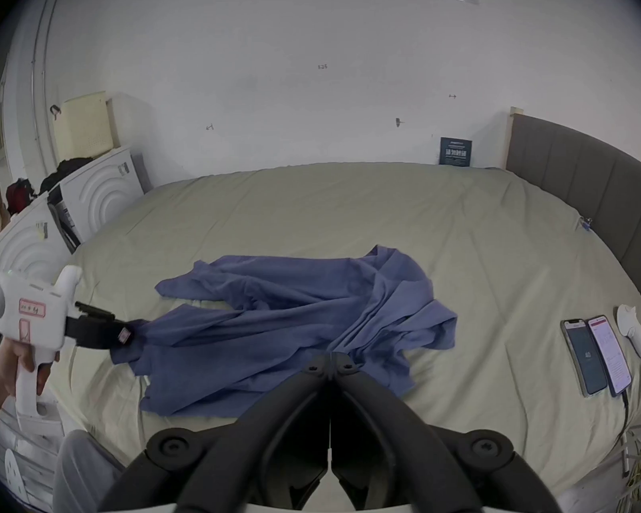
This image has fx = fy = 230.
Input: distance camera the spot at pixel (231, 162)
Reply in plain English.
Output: Roughly 116.1 centimeters from the viewpoint.
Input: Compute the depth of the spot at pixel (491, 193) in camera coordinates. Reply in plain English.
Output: Close to 58.2 centimeters.
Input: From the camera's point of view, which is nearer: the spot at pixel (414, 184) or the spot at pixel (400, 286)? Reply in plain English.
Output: The spot at pixel (400, 286) sits closer.
